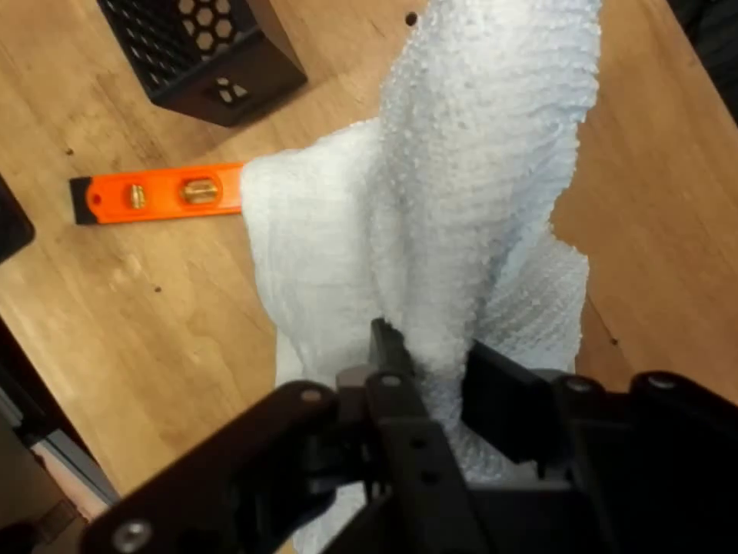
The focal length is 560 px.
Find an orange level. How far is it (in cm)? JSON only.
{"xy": [171, 193], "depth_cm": 45.8}
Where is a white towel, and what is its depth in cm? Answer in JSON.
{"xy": [397, 212], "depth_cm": 15.9}
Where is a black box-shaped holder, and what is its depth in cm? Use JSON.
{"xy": [219, 66], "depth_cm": 32.3}
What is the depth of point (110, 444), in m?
0.529
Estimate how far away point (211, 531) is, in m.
0.085
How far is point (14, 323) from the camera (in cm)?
52.4
